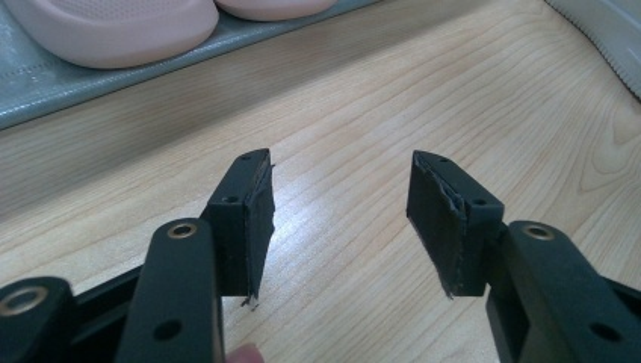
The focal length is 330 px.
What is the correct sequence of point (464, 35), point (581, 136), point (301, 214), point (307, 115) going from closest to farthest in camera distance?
point (301, 214), point (307, 115), point (581, 136), point (464, 35)

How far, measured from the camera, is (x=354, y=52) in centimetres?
22.7

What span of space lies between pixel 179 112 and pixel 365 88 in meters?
0.113

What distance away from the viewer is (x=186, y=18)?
0.160 meters

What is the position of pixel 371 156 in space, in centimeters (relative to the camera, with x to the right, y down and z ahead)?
(2.8, -1.4, 18.4)

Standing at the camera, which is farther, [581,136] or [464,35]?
[464,35]

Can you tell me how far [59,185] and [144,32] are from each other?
0.077 meters

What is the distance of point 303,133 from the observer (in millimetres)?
181

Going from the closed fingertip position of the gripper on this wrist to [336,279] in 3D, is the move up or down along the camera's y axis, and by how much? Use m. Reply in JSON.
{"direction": "down", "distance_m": 0.048}

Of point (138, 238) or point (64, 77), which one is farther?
point (64, 77)

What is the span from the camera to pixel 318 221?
15.7 cm

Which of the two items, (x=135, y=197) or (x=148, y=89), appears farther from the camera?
(x=148, y=89)

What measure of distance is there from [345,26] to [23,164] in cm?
20.6

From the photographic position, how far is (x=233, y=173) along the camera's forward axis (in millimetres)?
93

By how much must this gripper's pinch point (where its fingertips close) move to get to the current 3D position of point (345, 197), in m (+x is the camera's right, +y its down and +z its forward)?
(0.008, 0.013, 0.059)

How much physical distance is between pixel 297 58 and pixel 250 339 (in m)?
0.165

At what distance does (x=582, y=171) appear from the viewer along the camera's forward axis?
0.217 meters

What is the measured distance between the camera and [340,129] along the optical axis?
18.9 cm

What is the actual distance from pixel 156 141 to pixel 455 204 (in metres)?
0.140

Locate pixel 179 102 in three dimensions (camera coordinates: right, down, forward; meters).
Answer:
(-0.075, -0.042, 0.174)

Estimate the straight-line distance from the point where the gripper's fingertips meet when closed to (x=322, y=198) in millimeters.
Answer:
58

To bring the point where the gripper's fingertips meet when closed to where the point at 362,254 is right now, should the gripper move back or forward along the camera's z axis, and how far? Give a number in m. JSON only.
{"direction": "forward", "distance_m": 0.045}

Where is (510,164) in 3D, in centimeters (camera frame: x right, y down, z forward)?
(11.9, -1.1, 20.6)

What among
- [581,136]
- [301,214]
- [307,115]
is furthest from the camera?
[581,136]

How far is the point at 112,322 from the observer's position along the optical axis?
64mm

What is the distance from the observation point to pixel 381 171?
0.180 meters

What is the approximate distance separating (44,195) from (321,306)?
12.4 cm
